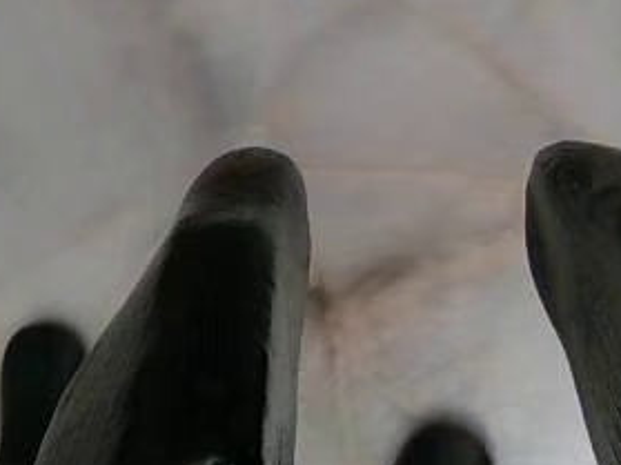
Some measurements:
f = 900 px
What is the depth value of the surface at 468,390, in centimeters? 65.1 cm
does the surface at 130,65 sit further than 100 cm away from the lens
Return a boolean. false
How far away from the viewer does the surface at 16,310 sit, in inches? 27.4 in
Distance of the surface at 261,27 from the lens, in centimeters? 69.1 cm
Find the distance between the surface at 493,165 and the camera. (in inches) 25.9 in
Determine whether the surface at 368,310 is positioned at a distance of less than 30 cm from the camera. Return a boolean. false
